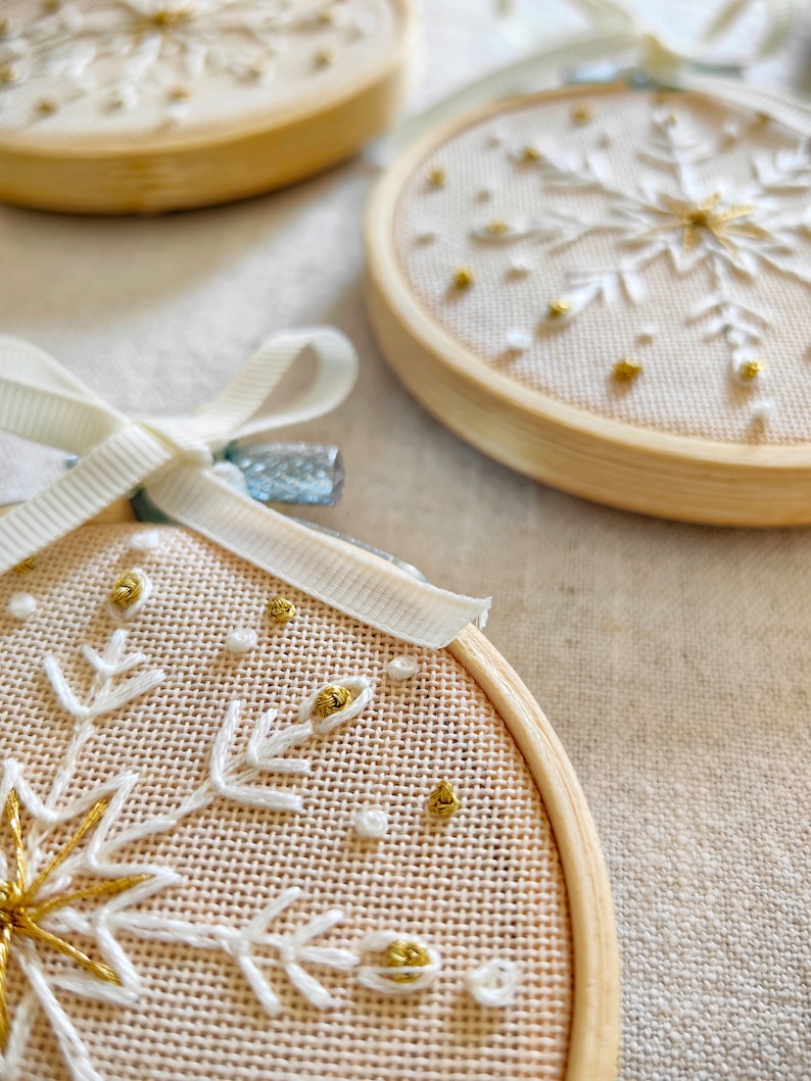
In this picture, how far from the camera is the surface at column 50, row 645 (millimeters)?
The surface at column 50, row 645 sits about 126 millimeters away.
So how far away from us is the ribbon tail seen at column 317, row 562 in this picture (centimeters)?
Maybe 13.0 centimeters.
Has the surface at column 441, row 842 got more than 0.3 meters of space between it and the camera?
no
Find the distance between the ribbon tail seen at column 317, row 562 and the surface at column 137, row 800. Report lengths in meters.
approx 0.027 meters
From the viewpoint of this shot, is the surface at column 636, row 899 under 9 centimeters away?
no
